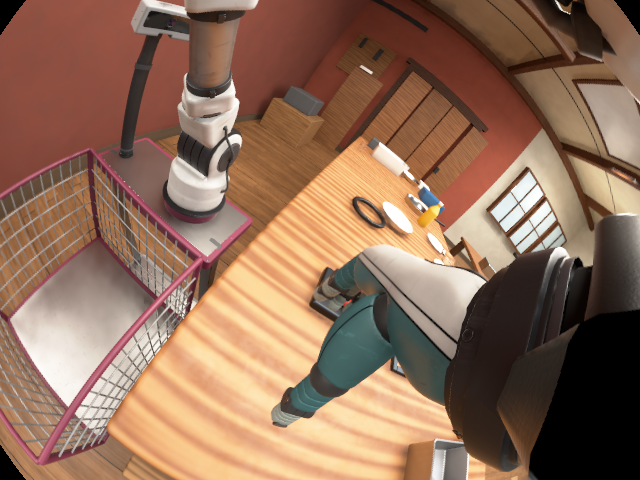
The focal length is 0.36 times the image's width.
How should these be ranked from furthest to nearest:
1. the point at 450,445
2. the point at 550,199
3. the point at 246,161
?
the point at 550,199
the point at 246,161
the point at 450,445

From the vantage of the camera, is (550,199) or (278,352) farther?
(550,199)

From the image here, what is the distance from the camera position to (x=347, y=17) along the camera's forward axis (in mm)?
2961

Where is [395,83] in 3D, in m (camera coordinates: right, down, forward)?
(1.526, -3.164, 3.700)

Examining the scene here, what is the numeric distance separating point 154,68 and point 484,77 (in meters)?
5.596

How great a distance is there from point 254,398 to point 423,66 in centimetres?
542.9

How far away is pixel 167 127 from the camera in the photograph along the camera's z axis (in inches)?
72.97

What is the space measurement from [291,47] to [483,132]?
4207mm

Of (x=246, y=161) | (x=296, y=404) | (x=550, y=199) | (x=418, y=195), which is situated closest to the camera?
(x=296, y=404)

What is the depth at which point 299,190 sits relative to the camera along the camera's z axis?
8.897 feet

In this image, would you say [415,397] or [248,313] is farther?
[415,397]

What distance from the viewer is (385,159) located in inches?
83.11

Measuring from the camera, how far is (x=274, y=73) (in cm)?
290.8

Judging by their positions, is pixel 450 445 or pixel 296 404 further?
pixel 450 445

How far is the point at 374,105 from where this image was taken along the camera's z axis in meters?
4.184

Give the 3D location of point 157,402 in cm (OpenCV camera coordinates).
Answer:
(-24.3, 24.3, 21.9)

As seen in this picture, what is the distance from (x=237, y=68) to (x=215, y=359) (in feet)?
9.949

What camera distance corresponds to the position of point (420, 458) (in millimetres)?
309

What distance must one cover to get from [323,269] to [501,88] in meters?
5.680

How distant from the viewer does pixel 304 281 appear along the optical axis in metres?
0.567

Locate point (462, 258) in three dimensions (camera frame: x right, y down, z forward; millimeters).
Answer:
(3840, 498, 5332)

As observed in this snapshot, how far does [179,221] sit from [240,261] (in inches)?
7.36

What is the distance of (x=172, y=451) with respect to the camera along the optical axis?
17.7 cm
